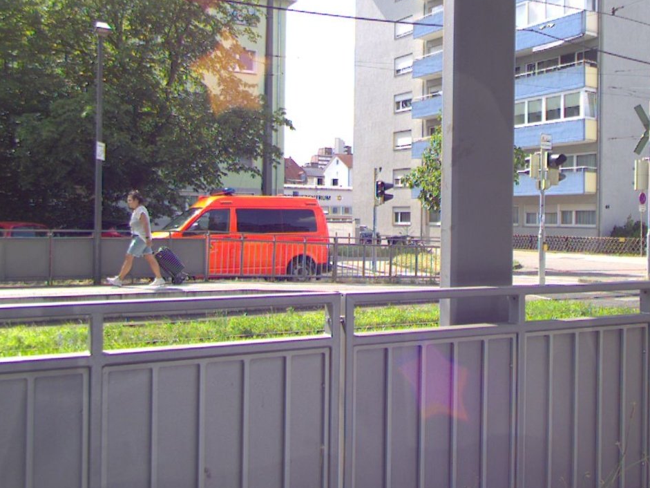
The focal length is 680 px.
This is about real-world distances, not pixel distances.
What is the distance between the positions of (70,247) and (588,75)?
30.6 meters

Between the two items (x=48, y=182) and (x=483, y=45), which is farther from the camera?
(x=48, y=182)

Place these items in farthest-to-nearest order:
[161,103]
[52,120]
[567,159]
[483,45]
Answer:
1. [567,159]
2. [161,103]
3. [52,120]
4. [483,45]

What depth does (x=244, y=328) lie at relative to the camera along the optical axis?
29.6 ft

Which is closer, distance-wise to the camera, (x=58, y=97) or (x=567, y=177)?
(x=58, y=97)

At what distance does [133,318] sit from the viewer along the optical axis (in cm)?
970

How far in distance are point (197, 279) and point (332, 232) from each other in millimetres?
3606

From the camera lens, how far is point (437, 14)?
2.46 m

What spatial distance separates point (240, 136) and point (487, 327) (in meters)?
14.1

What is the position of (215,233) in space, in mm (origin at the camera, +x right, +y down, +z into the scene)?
(-2461, -230, 15616)

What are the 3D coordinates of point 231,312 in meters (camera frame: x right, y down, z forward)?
(-1.43, 1.00, 10.59)

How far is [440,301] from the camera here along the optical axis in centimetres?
1149

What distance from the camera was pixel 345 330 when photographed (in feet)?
29.3

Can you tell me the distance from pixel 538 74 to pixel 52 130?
2729cm

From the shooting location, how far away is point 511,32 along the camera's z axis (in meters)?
2.55

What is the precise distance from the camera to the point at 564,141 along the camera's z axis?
122 ft

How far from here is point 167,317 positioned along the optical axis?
35.3ft

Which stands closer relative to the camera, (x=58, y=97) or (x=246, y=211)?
(x=246, y=211)

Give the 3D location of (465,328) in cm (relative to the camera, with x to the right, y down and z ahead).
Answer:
(188, 108, 902)

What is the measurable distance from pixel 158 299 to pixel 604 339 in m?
6.58

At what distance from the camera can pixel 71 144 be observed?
64.6ft

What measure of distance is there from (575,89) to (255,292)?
1143 inches

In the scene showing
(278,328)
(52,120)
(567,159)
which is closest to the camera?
(278,328)
